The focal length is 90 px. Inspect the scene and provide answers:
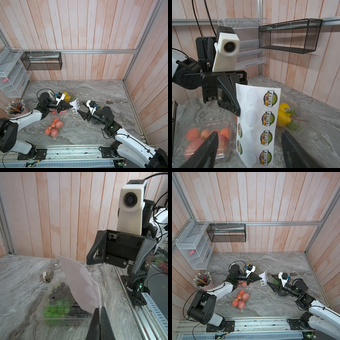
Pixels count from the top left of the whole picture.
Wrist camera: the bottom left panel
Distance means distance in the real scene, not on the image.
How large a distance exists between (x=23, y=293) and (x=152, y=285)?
643 mm

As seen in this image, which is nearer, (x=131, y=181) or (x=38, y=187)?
(x=131, y=181)

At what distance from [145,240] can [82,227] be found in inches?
21.72

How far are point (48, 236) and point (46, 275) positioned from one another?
1.008 feet

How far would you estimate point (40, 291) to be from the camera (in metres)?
0.438

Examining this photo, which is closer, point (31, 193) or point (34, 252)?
point (31, 193)

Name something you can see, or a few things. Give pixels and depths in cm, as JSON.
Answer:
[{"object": "grape box", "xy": [58, 303], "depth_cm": 31.7}]

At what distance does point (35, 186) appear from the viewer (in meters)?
0.596

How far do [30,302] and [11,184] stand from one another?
60.3 centimetres

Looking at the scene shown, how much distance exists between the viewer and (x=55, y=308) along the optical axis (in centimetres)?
30.8

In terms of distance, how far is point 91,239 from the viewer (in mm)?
691

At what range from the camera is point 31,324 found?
32.1 cm

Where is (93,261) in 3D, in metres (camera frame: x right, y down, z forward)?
(0.019, 0.009, 0.179)

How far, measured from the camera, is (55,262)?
0.644 meters

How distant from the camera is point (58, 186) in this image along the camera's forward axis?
58.9cm

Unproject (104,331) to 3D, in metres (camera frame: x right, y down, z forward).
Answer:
(0.014, 0.049, 0.062)

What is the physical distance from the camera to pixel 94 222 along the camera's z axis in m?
0.647

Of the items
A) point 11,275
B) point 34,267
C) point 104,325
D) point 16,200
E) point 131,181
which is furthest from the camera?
point 16,200
